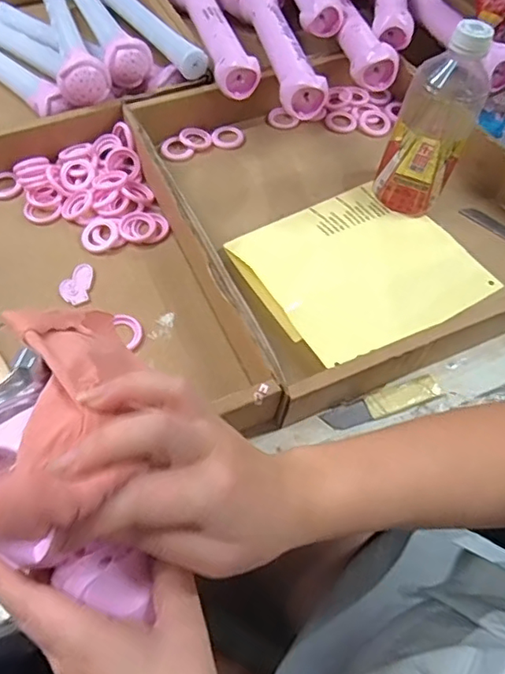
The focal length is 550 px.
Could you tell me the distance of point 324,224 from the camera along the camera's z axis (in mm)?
549

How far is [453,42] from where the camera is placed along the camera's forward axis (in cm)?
44.7

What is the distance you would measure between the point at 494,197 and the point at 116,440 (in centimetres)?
52.0

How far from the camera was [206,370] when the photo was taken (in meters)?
0.465

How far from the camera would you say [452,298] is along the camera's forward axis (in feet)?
1.741

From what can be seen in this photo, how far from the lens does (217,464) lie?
0.891 ft

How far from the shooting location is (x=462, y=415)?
1.227 ft

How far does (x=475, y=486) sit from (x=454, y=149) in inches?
12.18

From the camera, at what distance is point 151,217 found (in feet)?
1.776

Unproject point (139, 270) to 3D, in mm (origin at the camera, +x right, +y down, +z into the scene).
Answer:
(-108, -64, 517)

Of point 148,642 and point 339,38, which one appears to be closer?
point 148,642

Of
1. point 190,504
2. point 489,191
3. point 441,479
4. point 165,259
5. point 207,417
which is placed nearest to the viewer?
point 190,504

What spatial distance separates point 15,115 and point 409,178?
0.449 metres

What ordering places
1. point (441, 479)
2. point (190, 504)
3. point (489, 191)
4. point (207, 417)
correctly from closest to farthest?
point (190, 504) → point (207, 417) → point (441, 479) → point (489, 191)

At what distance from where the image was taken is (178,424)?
0.264 metres

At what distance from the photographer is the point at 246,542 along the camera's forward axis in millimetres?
277

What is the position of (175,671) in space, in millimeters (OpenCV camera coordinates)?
(-35, 146, 260)

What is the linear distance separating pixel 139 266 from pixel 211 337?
0.106 meters

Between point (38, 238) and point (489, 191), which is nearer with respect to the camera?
point (38, 238)

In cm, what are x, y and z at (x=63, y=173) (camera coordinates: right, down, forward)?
(-20.0, -17.3, 55.5)

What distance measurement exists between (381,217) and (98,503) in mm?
427

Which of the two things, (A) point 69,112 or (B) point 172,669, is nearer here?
(B) point 172,669

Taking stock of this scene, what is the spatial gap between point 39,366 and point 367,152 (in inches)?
18.85
